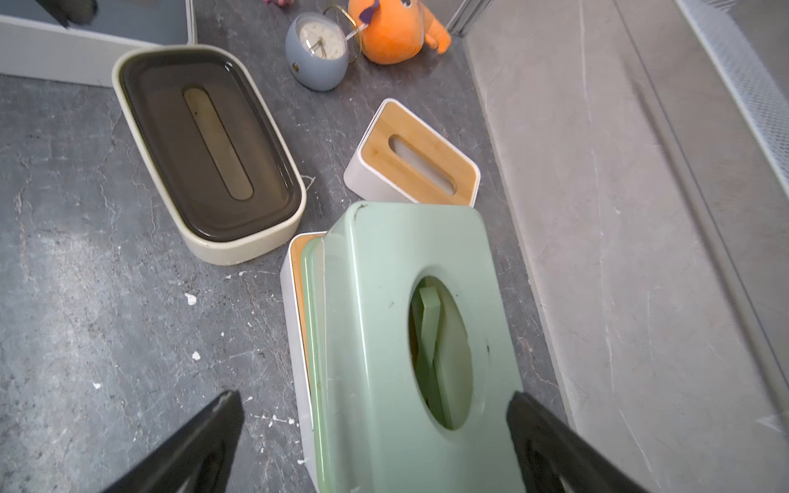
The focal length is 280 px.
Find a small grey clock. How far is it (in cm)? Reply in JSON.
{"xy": [316, 47], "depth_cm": 37.2}
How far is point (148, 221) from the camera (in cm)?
28.1
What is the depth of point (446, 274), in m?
0.180
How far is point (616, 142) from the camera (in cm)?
40.9
